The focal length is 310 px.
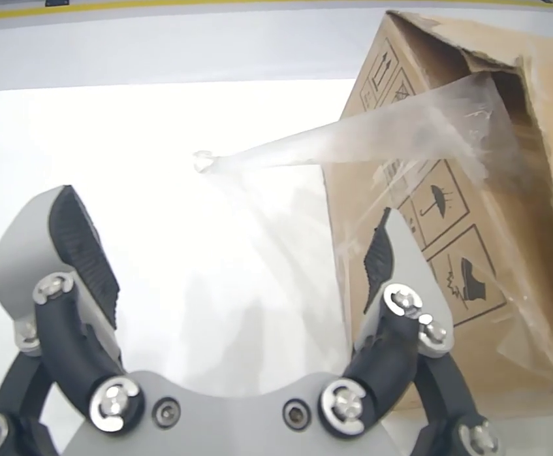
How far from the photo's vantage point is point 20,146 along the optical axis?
11.11 inches

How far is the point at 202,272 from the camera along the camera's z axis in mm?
260

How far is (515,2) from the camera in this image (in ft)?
8.753

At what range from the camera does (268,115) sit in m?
0.378

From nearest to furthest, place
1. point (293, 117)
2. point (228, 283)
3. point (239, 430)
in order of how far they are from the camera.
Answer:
point (239, 430) → point (228, 283) → point (293, 117)

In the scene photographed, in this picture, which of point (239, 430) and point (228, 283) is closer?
point (239, 430)

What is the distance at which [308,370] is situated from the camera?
0.783 ft

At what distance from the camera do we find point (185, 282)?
0.253 m

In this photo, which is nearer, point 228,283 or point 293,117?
point 228,283

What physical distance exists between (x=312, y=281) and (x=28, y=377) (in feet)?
0.737

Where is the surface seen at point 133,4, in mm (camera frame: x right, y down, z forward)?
(-855, -1355, 1636)

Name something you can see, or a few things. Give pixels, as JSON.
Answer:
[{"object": "cardboard box", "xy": [522, 215]}]

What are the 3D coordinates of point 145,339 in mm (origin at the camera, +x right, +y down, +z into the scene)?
(-95, 82, 225)

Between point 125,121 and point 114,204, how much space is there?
0.118 meters

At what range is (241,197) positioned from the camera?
307 mm

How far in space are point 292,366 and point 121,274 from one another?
15.1cm

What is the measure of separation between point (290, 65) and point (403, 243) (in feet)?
5.492

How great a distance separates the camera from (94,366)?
0.068 metres
